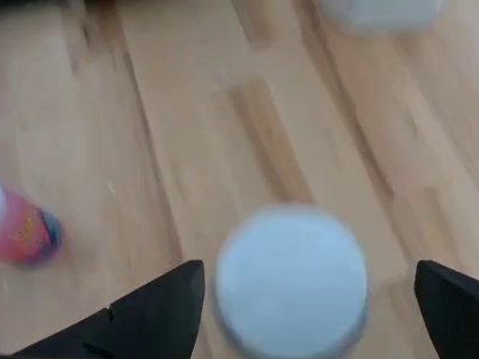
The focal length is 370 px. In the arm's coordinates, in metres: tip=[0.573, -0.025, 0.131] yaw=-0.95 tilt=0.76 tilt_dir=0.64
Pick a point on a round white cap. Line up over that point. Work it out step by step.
Round white cap: at (290, 278)
Where the gripper would land: (313, 278)
Offset right in the picture ≈ -0.007 m
Offset up in the picture ≈ 0.000 m
Picture right, in the arm's axes = (cos(yaw), sin(yaw)) = (cos(-0.95), sin(-0.95)) = (0.582, -0.813)
Picture up, in the arm's axes = (-sin(yaw), cos(yaw)) = (0.813, 0.582)
Move = offset right · picture right + offset up · picture up = -0.007 · (0.582, -0.813) + 0.000 · (0.813, 0.582) = (-0.004, 0.006) m
Target = tip + move = (0.573, -0.025) + (-0.004, 0.006) = (0.569, -0.019) m
Length of the move = √((-0.004)² + 0.006²) = 0.007 m
Already lined up (within 0.02 m)? 0.007 < 0.02, so yes
